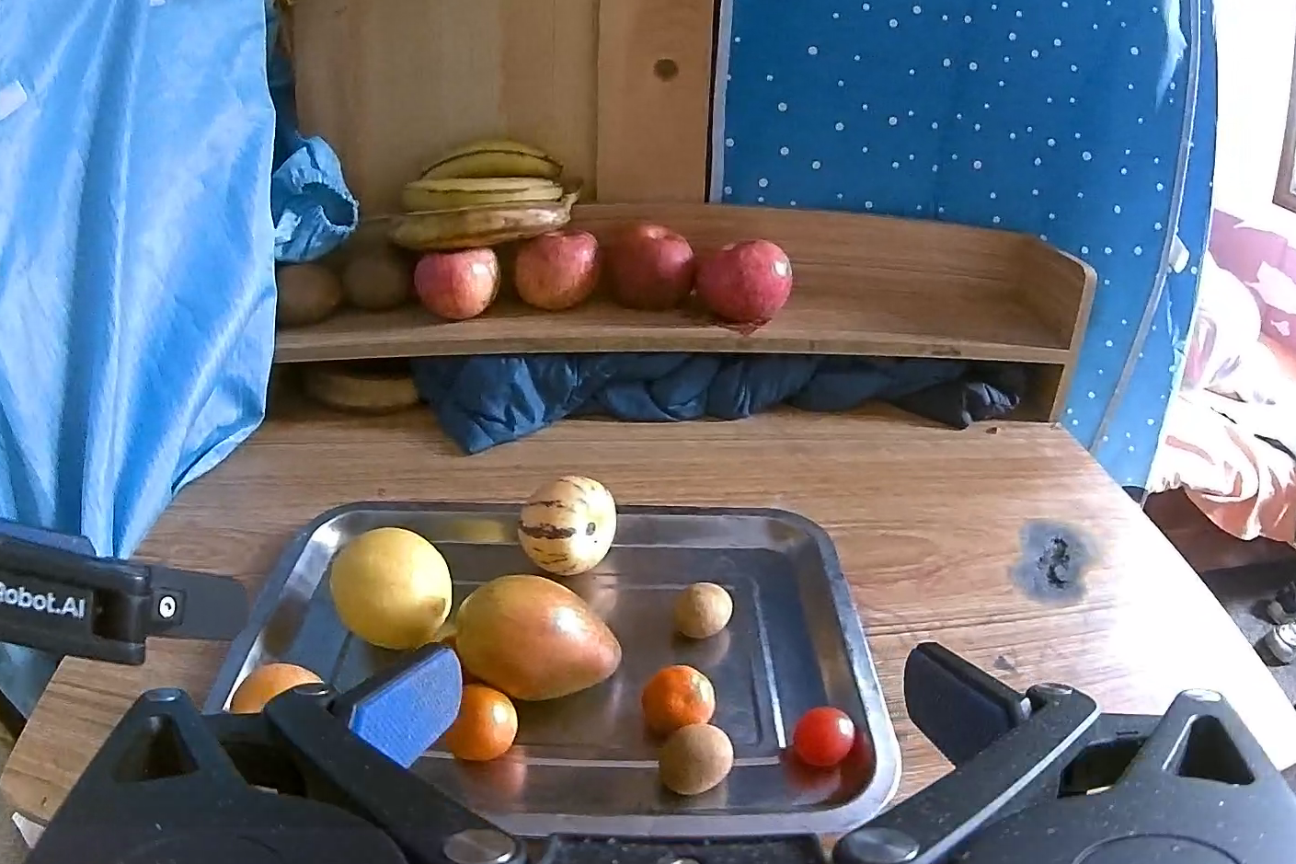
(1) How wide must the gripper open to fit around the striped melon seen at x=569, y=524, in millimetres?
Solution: about 52 mm
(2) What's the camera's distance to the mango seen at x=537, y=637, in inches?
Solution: about 10 in
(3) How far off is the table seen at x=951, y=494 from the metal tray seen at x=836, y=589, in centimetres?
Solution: about 15 cm
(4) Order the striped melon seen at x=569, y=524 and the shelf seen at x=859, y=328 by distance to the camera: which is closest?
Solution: the striped melon
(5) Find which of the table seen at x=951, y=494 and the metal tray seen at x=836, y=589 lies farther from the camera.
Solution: the table
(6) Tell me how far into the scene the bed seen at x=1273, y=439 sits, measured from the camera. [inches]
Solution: about 44 in
